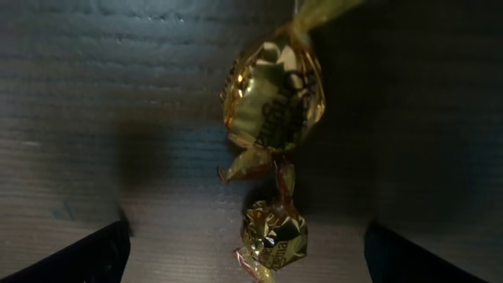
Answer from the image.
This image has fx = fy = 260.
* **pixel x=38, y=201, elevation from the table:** 0.0 cm.
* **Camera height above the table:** 6.2 cm.
